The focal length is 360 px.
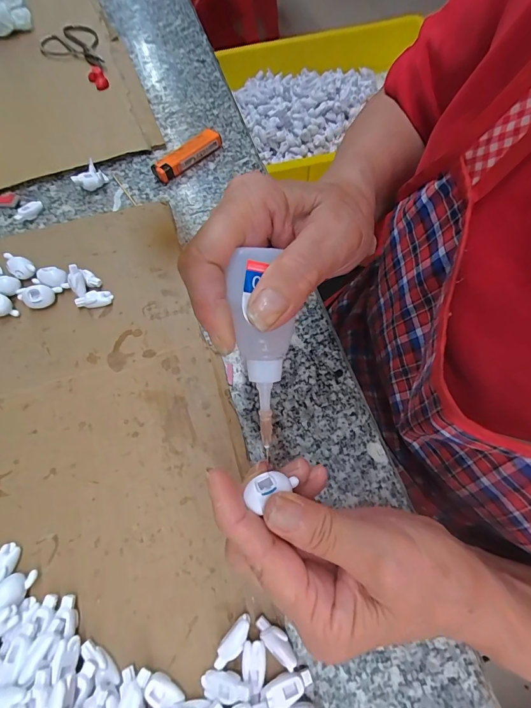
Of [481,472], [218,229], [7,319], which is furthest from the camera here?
[7,319]

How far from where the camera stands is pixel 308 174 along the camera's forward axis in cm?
65.0

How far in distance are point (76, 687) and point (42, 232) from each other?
0.349 meters

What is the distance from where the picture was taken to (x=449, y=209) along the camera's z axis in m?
0.203

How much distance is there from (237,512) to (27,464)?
0.182 meters

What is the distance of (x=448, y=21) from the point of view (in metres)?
0.236

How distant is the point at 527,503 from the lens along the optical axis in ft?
0.575

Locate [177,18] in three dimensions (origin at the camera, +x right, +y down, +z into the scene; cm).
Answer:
(-12.4, -47.6, 50.4)

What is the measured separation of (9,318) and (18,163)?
382 millimetres

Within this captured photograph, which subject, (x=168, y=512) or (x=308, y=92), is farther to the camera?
(x=308, y=92)

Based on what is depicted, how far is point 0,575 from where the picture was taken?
217 millimetres

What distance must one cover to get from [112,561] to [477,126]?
32.2 cm

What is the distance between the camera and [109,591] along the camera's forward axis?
0.220 meters

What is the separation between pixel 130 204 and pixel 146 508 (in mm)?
285

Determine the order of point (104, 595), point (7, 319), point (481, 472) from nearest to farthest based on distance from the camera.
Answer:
point (481, 472)
point (104, 595)
point (7, 319)

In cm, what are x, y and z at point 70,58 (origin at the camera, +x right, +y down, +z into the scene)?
(-24.6, -37.3, 44.9)

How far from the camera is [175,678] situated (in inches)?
7.93

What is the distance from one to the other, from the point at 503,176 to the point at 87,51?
1.740 ft

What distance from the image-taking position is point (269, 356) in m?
0.164

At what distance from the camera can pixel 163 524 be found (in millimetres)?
235

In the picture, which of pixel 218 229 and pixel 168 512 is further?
pixel 168 512

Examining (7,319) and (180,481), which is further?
(7,319)

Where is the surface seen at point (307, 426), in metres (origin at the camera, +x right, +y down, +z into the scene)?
(0.031, 0.054, 0.262)
